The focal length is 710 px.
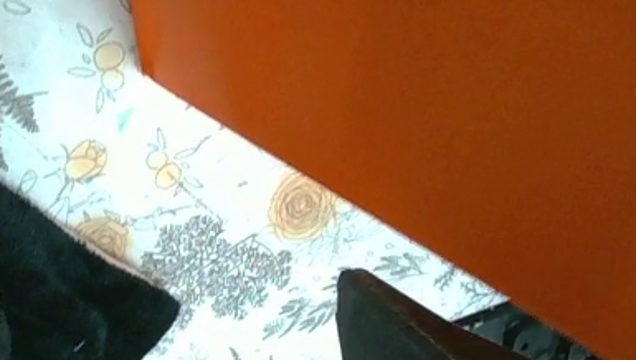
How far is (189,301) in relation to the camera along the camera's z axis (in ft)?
1.11

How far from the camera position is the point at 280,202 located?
0.35m

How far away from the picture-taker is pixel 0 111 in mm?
254

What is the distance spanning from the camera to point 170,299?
316 mm

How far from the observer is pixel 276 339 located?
38.1cm

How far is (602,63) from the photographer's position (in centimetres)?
12.1

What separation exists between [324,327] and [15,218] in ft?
0.64

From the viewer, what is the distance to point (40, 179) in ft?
0.90

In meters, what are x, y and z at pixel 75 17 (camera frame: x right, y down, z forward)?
(-0.092, -0.062, 0.258)

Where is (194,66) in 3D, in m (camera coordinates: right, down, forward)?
(-0.043, -0.039, 0.244)

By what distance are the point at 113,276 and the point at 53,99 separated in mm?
79

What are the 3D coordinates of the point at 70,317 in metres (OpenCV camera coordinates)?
(-0.100, 0.056, 0.274)

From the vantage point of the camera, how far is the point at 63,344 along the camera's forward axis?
275mm

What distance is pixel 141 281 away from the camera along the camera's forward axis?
301 millimetres
